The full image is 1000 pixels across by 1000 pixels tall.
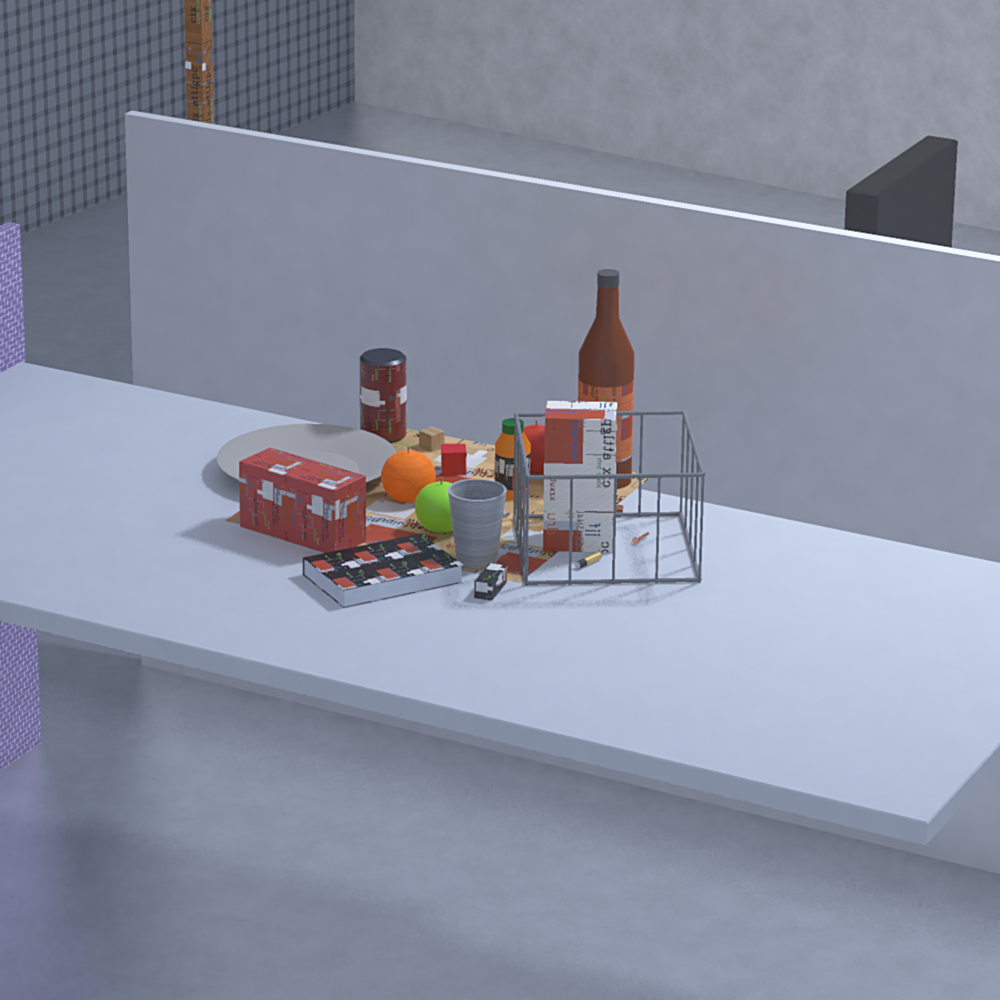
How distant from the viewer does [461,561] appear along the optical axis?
4.797 m

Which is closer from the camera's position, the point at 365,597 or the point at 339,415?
the point at 365,597

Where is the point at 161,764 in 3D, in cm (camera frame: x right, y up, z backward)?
(-52.0, -40.6, -567.8)

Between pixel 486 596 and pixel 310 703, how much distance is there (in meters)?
1.220

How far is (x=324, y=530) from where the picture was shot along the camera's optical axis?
4826 millimetres

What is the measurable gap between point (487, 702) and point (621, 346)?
0.736 m

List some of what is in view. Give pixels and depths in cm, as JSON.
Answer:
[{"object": "cup", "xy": [476, 520], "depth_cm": 475.8}, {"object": "box", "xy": [490, 582], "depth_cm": 469.5}]

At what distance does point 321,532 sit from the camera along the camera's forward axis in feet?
15.846

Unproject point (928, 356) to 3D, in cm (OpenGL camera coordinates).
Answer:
(59.6, 20.0, -514.6)

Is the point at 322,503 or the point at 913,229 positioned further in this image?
the point at 913,229

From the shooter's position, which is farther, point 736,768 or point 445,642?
point 445,642

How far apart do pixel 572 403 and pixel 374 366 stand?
0.426 m

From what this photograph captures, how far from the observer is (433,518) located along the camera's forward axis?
4.872 metres

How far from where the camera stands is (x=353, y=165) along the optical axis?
18.010 feet

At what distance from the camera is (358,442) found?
203.19 inches

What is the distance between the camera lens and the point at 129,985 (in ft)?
16.588

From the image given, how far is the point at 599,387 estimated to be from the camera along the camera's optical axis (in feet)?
16.374

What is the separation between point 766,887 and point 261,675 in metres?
1.103
